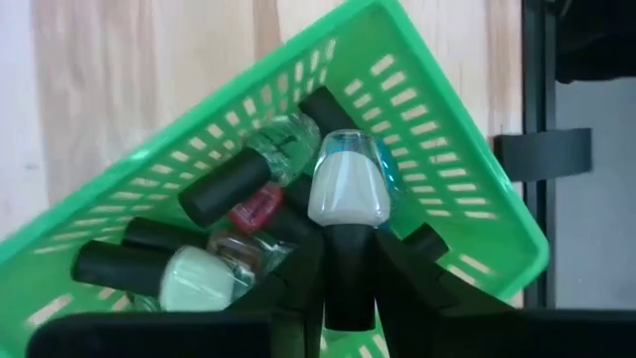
Can you tell how far the basket at pixel (x=427, y=130) is from the camera?
Approximately 0.120m

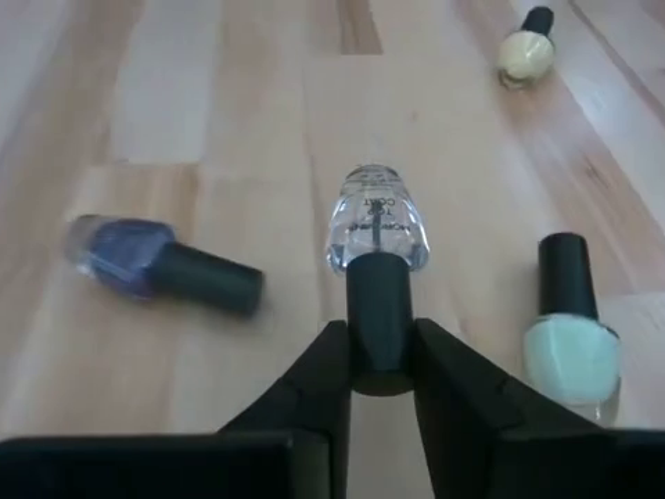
Can you tell how far the purple bottle at pixel (x=160, y=266) is from the camera?
Approximately 0.137m

